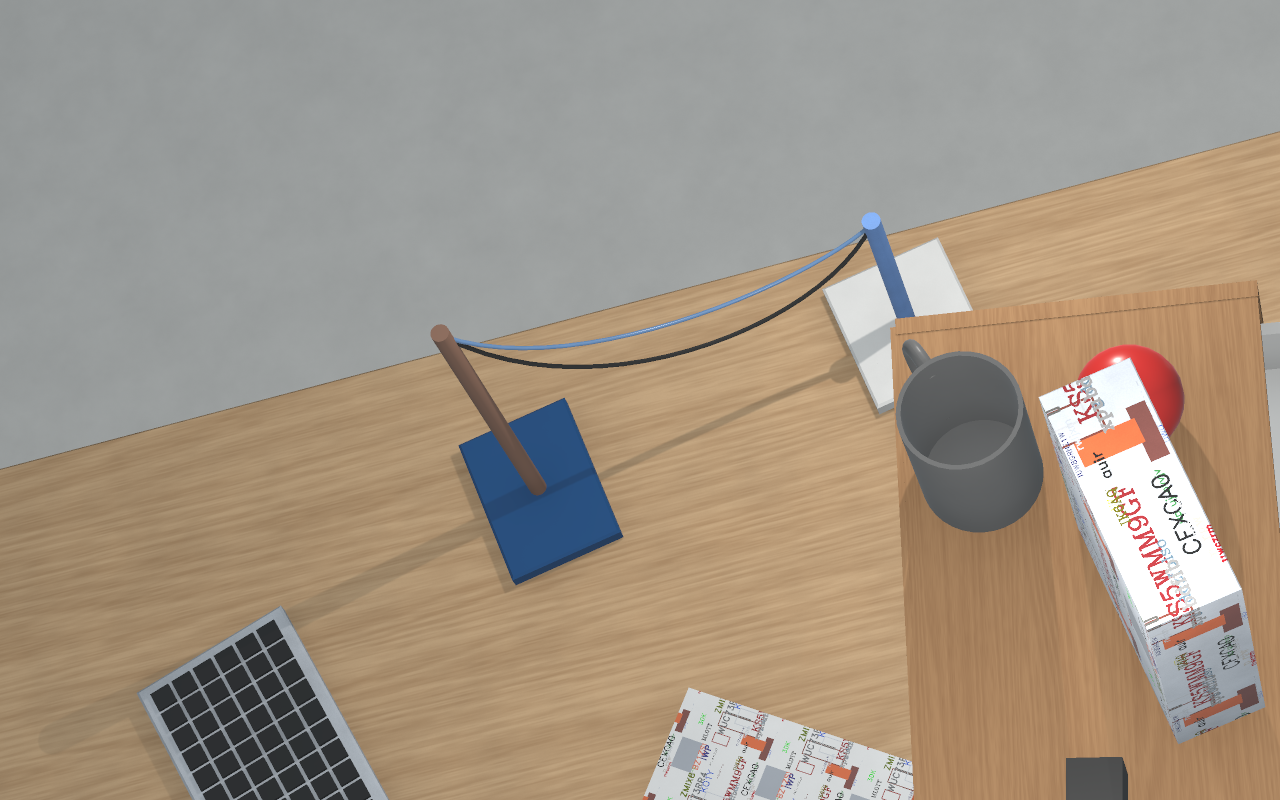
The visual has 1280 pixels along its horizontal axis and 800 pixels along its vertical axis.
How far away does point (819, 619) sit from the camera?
285.6cm

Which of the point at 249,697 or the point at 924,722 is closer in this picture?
the point at 924,722

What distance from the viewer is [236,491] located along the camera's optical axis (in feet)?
9.850

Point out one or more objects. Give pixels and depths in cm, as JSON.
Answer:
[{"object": "box", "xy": [1155, 550], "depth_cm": 213.7}]

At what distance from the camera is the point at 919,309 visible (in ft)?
9.586

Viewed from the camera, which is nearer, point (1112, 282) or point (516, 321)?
point (1112, 282)

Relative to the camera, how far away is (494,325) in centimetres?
370.1

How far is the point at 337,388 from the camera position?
3.019 meters

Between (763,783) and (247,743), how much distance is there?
401 mm

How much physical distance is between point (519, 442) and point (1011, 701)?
622 millimetres

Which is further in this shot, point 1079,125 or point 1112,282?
point 1079,125

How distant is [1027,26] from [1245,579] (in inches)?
56.90

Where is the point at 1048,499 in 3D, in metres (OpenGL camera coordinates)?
(0.256, -0.062, -2.388)

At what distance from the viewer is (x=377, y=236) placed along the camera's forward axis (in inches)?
148.33

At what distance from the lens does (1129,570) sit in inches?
84.08

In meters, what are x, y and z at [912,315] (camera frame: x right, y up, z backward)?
(0.208, 0.064, -2.903)

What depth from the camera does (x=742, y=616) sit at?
287.0 cm

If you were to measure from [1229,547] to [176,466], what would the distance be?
3.262 feet
